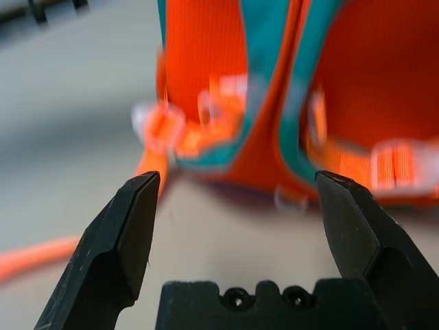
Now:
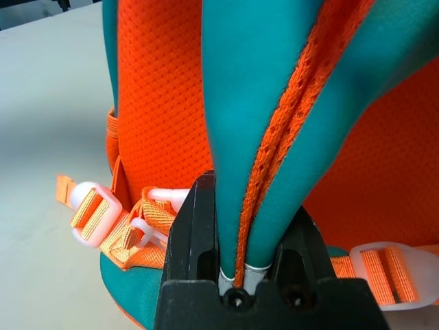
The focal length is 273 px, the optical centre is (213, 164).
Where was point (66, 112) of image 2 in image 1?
[17, 130]
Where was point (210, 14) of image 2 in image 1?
out of view
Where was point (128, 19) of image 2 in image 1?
out of view
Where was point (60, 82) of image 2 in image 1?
[18, 101]
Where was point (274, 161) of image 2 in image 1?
moved
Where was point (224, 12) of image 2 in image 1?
out of view
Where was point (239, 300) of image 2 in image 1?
on the gripper
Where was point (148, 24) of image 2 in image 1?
out of view
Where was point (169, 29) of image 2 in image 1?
out of view
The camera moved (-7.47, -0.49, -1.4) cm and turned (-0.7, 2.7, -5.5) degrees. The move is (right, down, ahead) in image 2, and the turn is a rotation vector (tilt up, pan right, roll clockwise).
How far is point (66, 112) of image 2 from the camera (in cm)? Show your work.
Same point in image 1: (17, 130)
Lens distortion: small
Corrected for the turn = (17, 130) rotated by (0.7, -2.7, 5.5) degrees = (1, 105)
Parallax in x = 1 - 66 = -65 px
Pixels from centre = 1 - 213 = -212 px
Depth = (focal length * move right - pixels from centre * move ahead) / parallax = (273 * (-7.47) - (-212) * (-1.4)) / (-65) = (-2039.31 - 296.8) / (-65) = -2336.11 / (-65) = 35.9 cm
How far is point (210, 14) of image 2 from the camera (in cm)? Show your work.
Same point in image 1: out of view, so can't triangulate
Depth by eye ~ 7.1 cm
